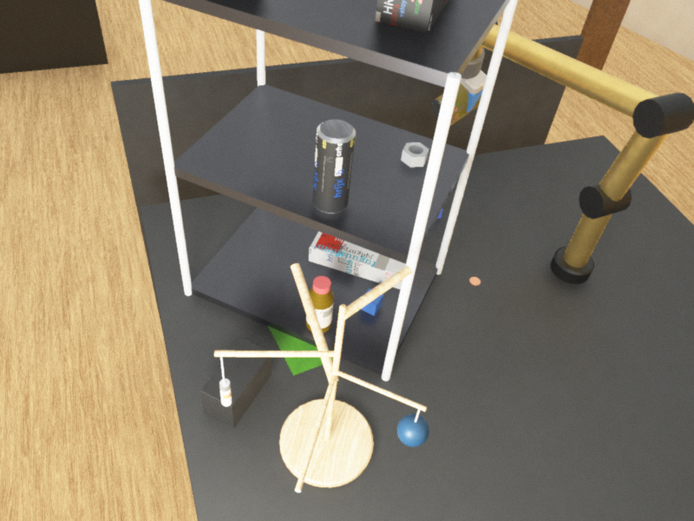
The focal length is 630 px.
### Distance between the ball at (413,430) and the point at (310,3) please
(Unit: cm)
Straight line: 55.4 cm.

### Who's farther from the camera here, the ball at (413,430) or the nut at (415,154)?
I'd go with the nut.

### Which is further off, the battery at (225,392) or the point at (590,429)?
The point at (590,429), it's more distant.

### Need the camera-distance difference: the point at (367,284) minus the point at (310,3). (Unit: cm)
Around 45.5 cm deeper.

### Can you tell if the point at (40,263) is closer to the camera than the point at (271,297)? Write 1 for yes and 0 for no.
0

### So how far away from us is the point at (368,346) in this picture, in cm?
Roughly 113.0 cm.

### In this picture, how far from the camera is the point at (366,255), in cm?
123.1 cm from the camera.

